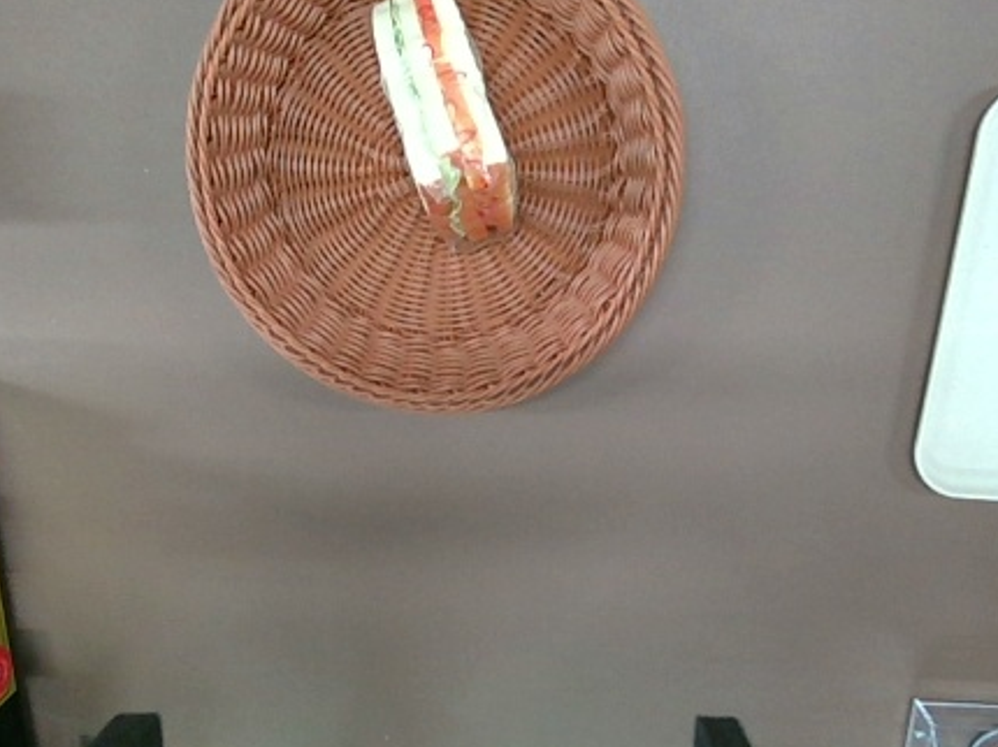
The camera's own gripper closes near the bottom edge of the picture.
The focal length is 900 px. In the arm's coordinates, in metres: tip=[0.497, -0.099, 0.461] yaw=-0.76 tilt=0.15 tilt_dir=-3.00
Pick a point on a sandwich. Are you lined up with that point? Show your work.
Sandwich: at (442, 100)
Going straight down, the gripper lands at: (542, 334)
Gap right in the image ≈ -0.049 m
Gap up in the image ≈ 0.134 m
Image right, in the arm's axes = (cos(yaw), sin(yaw)) = (cos(-0.76), sin(-0.76)) = (0.725, -0.689)
Image up, in the arm's axes = (-sin(yaw), cos(yaw)) = (0.689, 0.725)
Move = gap right × image right + gap up × image up = -0.049 × (0.725, -0.689) + 0.134 × (0.689, 0.725) = (0.057, 0.131) m
Target = tip + move = (0.497, -0.099) + (0.057, 0.131) = (0.554, 0.032) m
Length of the move = √(0.057² + 0.131²) = 0.143 m
Lined up (within 0.02 m)? 0.143 ≥ 0.02, so no
